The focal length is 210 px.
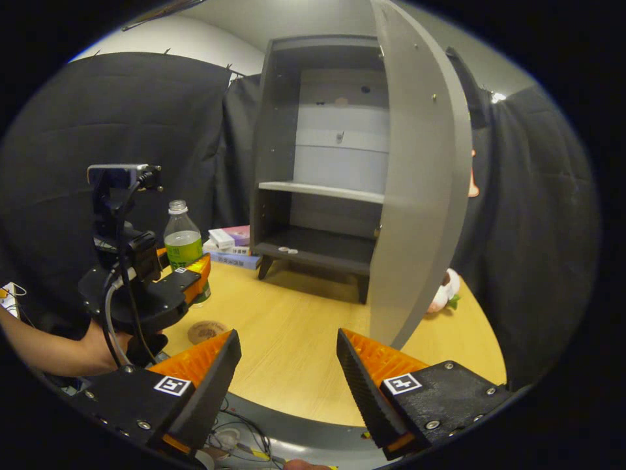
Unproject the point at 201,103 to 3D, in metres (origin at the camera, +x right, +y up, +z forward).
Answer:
(-0.655, 0.943, 0.912)

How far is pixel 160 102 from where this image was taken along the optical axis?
70.3 centimetres

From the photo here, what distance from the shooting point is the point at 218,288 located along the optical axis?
0.53 meters

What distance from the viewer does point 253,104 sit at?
41.03 inches

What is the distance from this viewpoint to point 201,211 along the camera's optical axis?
1.10m

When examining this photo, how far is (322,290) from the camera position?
583 mm

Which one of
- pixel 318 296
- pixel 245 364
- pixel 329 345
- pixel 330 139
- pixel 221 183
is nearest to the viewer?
pixel 245 364

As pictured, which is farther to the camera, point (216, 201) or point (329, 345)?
point (216, 201)

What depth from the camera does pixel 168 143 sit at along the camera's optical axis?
83.0cm

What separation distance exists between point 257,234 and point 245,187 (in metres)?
0.65

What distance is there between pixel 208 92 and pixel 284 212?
3.701ft

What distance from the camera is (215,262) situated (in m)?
0.69

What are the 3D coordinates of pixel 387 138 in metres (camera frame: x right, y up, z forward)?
(0.280, 0.395, 0.651)

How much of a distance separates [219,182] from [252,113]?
1.779 feet

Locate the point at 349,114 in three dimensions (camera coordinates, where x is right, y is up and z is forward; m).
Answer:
(0.155, 0.518, 0.668)

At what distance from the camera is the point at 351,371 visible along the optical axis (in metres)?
0.10

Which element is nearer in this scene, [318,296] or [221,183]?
[318,296]

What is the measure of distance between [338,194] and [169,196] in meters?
0.94

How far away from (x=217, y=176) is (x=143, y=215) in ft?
1.71

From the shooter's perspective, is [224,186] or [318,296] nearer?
[318,296]

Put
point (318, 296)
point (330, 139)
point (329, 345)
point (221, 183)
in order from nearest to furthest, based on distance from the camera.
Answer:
point (329, 345) < point (318, 296) < point (330, 139) < point (221, 183)

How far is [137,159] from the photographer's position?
0.75 metres

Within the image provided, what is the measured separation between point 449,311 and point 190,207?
1.32 meters
